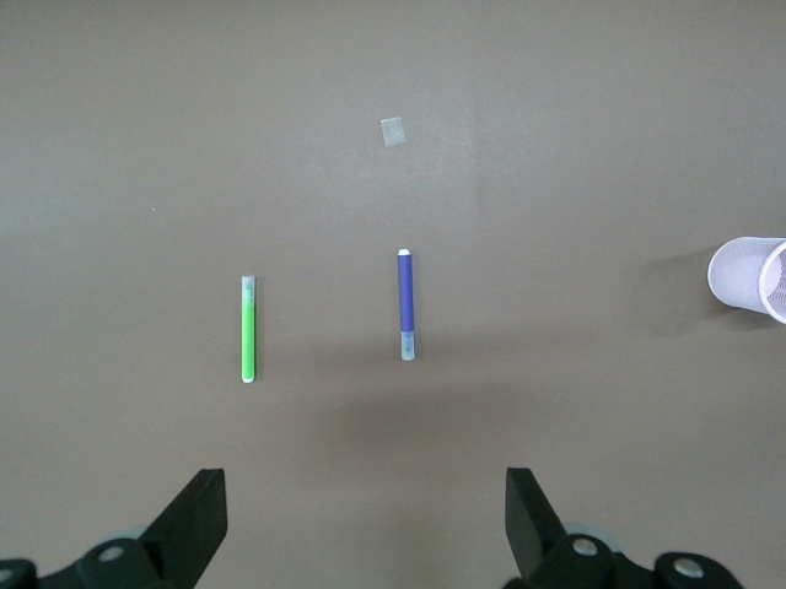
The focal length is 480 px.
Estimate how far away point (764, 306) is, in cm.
45.7
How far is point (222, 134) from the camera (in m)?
0.553
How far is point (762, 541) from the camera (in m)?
0.583
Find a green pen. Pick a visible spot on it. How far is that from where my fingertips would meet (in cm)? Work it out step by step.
Where the fingertips would meet: at (366, 479), depth ≈ 16.4 cm
Green pen: at (247, 285), depth ≈ 57.2 cm
Ahead = object depth - fingertip depth = 57.2 - 16.4 = 40.8 cm
Right of the fingertips ≈ -16.9 cm
Down from the fingertips ≈ -8.0 cm
Distance = sqrt(ahead^2 + right^2 + down^2) = sqrt(40.8^2 + (-16.9)^2 + (-8.0)^2) = 44.9 cm
